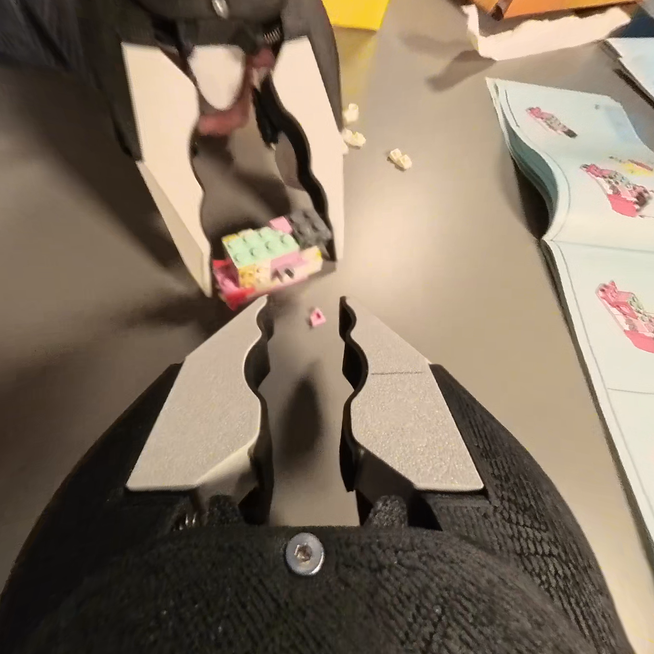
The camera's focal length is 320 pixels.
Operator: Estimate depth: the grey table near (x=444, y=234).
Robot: It's 218 millimetres away.
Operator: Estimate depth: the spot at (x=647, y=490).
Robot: It's 163 millimetres away.
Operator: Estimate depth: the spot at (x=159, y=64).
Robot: It's 127 millimetres away.
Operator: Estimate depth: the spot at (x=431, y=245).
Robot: It's 212 millimetres away.
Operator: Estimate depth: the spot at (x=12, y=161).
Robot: It's 187 millimetres away.
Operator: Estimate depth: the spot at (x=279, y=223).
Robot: It's 160 millimetres away.
